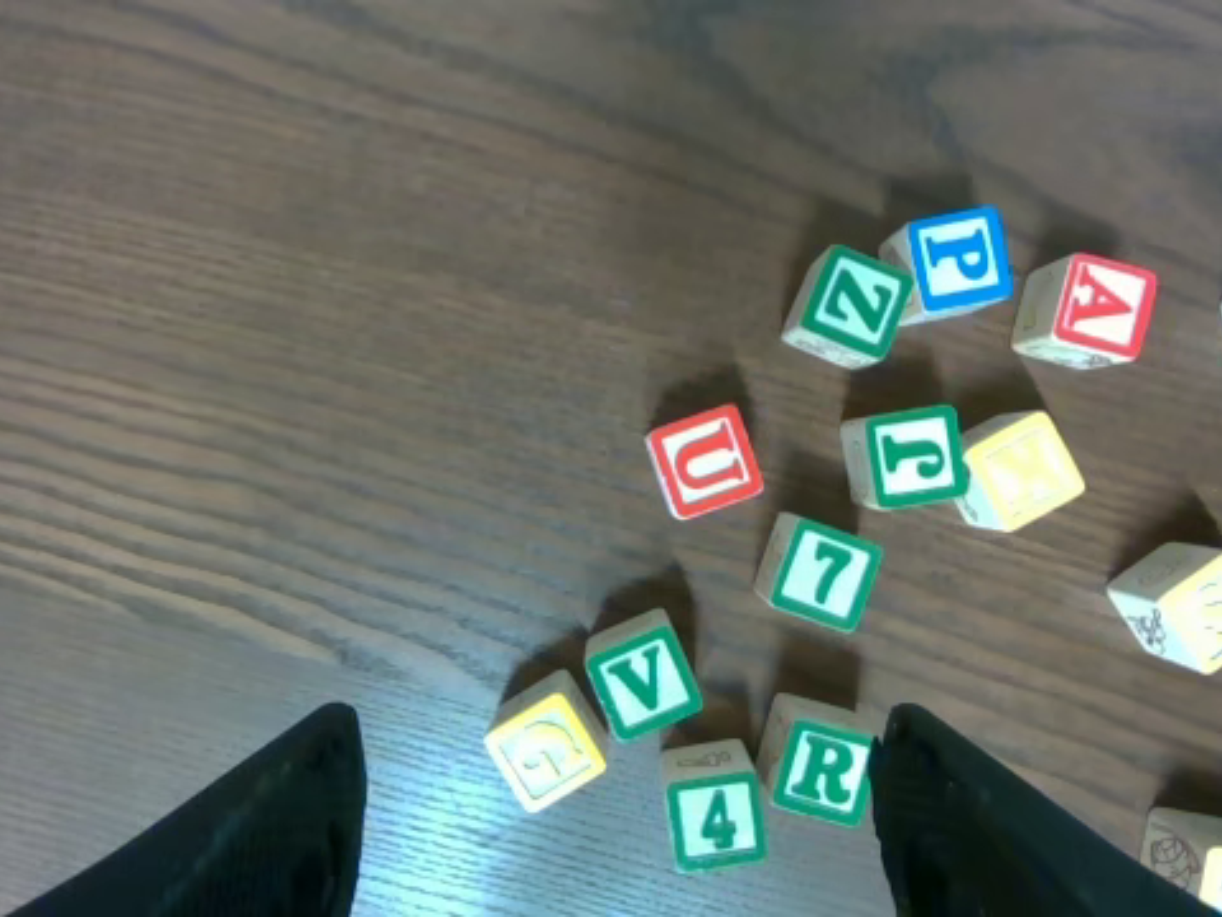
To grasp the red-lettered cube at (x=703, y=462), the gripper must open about 0.03m.
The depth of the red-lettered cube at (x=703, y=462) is 0.27m.
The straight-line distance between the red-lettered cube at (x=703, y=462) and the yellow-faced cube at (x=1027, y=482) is 0.10m.
